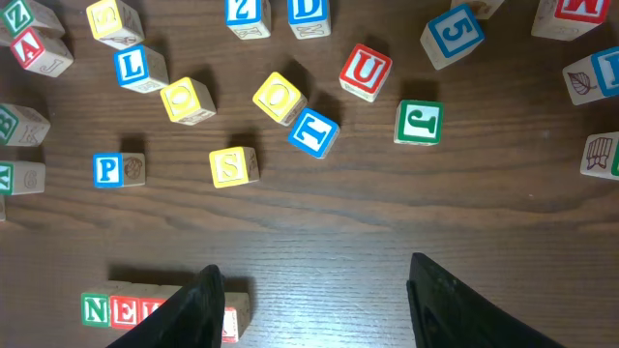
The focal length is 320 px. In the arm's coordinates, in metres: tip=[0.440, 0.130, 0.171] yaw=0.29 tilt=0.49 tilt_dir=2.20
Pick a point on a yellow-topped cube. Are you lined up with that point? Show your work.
Yellow-topped cube: at (186, 96)
Spot straight below the gripper: (343, 219)
Offset right in the picture: about -0.127 m
Offset up in the picture: about 0.103 m
Picture right, in the arm's axes = (cos(yaw), sin(yaw)) = (cos(0.29), sin(0.29)) = (0.958, 0.286)
Picture up, in the arm's axes = (-sin(yaw), cos(yaw)) = (-0.286, 0.958)
Move = offset right * picture right + offset up * picture up = -0.127 * (0.958, 0.286) + 0.103 * (-0.286, 0.958) = (-0.151, 0.062) m
New position = tip + move = (0.440, 0.130) + (-0.151, 0.062) = (0.289, 0.192) m
Distance to move = sqrt((-0.151)^2 + 0.062^2) = 0.163 m
Lined up (within 0.02 m)? 0.163 >= 0.02, so no
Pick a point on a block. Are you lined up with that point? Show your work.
Block: at (280, 100)
Spot straight below the gripper: (343, 219)
Offset right in the picture: about -0.047 m
Offset up in the picture: about 0.095 m
Picture right, in the arm's axes = (cos(yaw), sin(yaw)) = (cos(0.29), sin(0.29)) = (0.958, 0.286)
Picture up, in the arm's axes = (-sin(yaw), cos(yaw)) = (-0.286, 0.958)
Move = offset right * picture right + offset up * picture up = -0.047 * (0.958, 0.286) + 0.095 * (-0.286, 0.958) = (-0.072, 0.078) m
New position = tip + move = (0.440, 0.130) + (-0.072, 0.078) = (0.368, 0.208) m
Distance to move = sqrt((-0.072)^2 + 0.078^2) = 0.106 m
Lined up (within 0.02 m)? 0.106 >= 0.02, so no
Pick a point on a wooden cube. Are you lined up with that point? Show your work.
Wooden cube: at (114, 22)
Spot straight below the gripper: (343, 219)
Offset right in the picture: about -0.195 m
Offset up in the picture: about 0.169 m
Picture right, in the arm's axes = (cos(yaw), sin(yaw)) = (cos(0.29), sin(0.29)) = (0.958, 0.286)
Picture up, in the arm's axes = (-sin(yaw), cos(yaw)) = (-0.286, 0.958)
Move = offset right * picture right + offset up * picture up = -0.195 * (0.958, 0.286) + 0.169 * (-0.286, 0.958) = (-0.235, 0.106) m
New position = tip + move = (0.440, 0.130) + (-0.235, 0.106) = (0.205, 0.236) m
Distance to move = sqrt((-0.235)^2 + 0.106^2) = 0.258 m
Lined up (within 0.02 m)? 0.258 >= 0.02, so no
